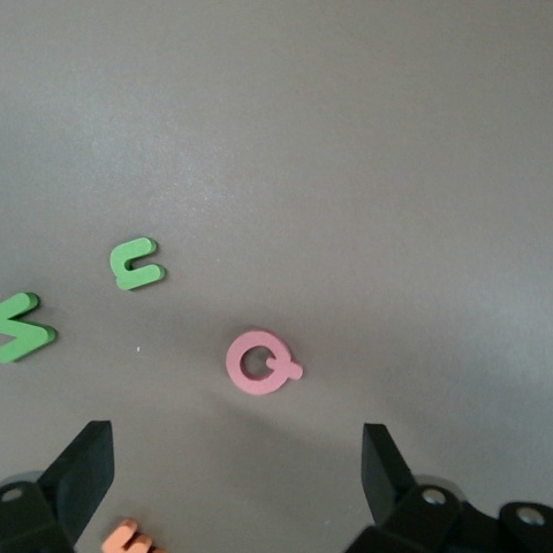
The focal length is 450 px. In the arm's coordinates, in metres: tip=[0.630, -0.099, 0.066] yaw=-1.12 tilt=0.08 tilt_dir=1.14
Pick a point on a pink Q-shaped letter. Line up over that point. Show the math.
Pink Q-shaped letter: at (280, 363)
Where the gripper would land: (253, 395)
Offset right in the picture ≈ 0.015 m
Offset up in the picture ≈ 0.019 m
Picture right, in the arm's axes = (cos(yaw), sin(yaw)) = (cos(-1.12), sin(-1.12)) = (0.436, -0.900)
Picture up, in the arm's axes = (-sin(yaw), cos(yaw)) = (0.900, 0.436)
Move = offset right · picture right + offset up · picture up = 0.015 · (0.436, -0.900) + 0.019 · (0.900, 0.436) = (0.024, -0.005) m
New position = tip + move = (0.630, -0.099) + (0.024, -0.005) = (0.654, -0.104) m
Distance to move = √(0.024² + (-0.005)²) = 0.025 m
Lined up before moving (within 0.02 m)? 0.025 ≥ 0.02, so no
